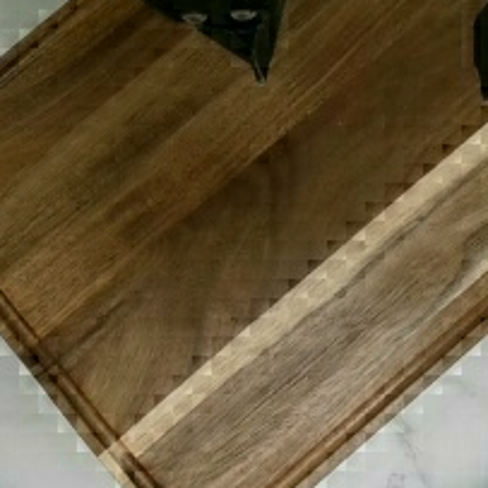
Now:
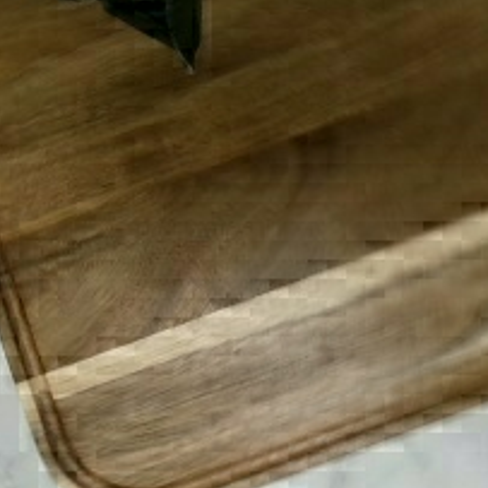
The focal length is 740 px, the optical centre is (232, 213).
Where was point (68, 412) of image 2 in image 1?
[151, 463]
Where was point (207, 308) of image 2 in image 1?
[236, 329]
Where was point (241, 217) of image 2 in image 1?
[237, 241]
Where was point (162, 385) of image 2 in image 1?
[222, 410]
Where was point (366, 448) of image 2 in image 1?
[417, 396]
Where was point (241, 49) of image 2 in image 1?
[185, 101]
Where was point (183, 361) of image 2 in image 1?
[233, 382]
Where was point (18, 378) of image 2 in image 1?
[97, 451]
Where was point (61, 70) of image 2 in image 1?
[40, 174]
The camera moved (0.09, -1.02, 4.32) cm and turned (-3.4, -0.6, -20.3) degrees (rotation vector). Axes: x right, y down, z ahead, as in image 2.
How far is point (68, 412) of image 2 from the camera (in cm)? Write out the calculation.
In image 1: (151, 463)
Lens distortion: small
Corrected for the turn = (151, 463) rotated by (3.4, 0.6, 20.3) degrees = (87, 374)
Disparity in y = 374 - 412 = -38 px
Pixels from centre = 374 - 213 = 161 px
Depth = (focal length * move down - pixels from centre * move ahead) / disparity = (740 * (-1.02) - 161 * 4.32) / (-38) = (-754.8 - 695.52) / (-38) = -1450.32 / (-38) = 38.2 cm
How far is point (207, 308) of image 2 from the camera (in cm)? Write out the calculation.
In image 1: (236, 329)
Lens distortion: small
Corrected for the turn = (236, 329) rotated by (3.4, 0.6, 20.3) degrees = (211, 281)
Disparity in y = 281 - 308 = -27 px
Pixels from centre = 281 - 213 = 68 px
Depth = (focal length * move down - pixels from centre * move ahead) / disparity = (740 * (-1.02) - 68 * 4.32) / (-27) = (-754.8 - 293.76) / (-27) = -1048.56 / (-27) = 38.8 cm
